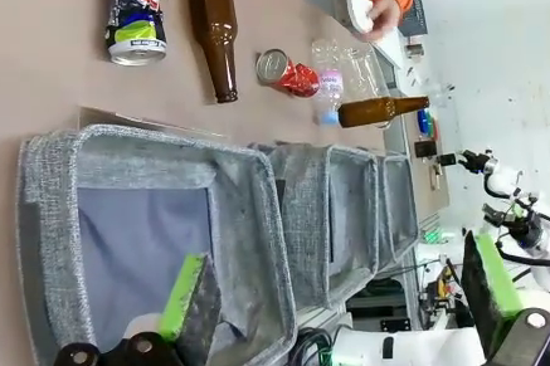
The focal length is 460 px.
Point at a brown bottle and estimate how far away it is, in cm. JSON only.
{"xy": [214, 20], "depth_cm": 51.5}
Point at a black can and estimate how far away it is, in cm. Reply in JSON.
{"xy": [136, 33], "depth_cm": 38.7}
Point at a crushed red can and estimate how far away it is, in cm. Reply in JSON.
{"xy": [276, 69], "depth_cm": 66.5}
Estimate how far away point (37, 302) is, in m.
0.268
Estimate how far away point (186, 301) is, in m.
0.112
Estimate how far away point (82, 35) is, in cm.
37.0
